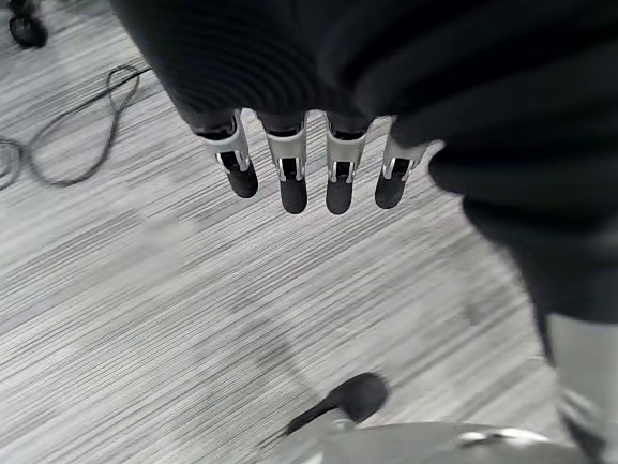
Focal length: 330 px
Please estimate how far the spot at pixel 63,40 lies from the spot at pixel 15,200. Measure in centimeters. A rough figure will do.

approx 34 centimeters

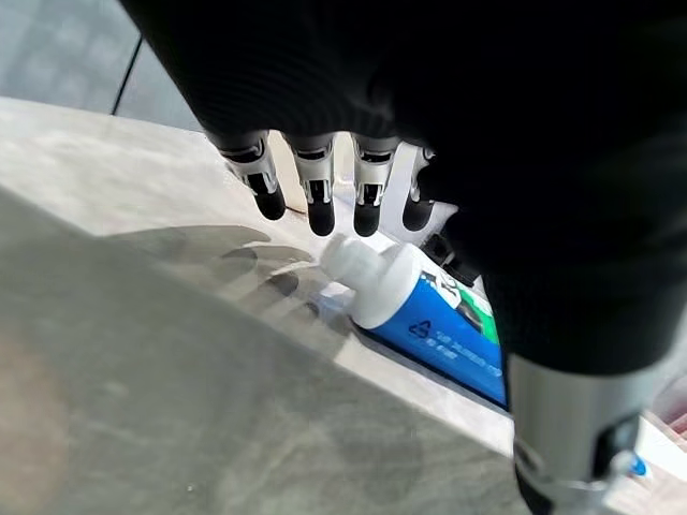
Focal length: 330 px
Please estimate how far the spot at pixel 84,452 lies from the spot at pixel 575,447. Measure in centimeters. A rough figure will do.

approx 18 centimeters

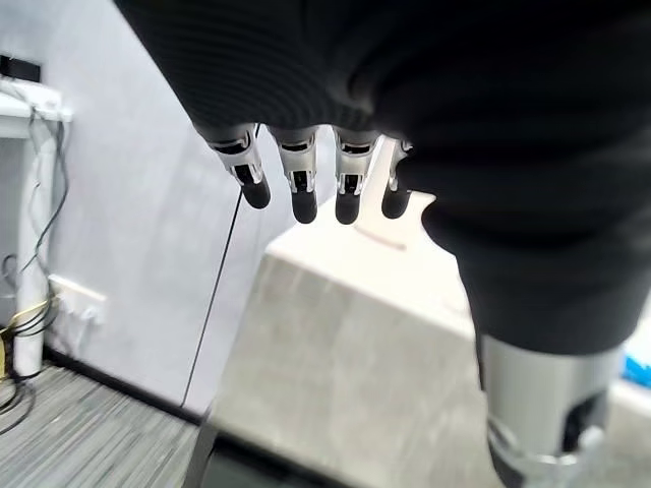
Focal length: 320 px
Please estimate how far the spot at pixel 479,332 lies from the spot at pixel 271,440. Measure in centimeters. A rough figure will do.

approx 28 centimeters

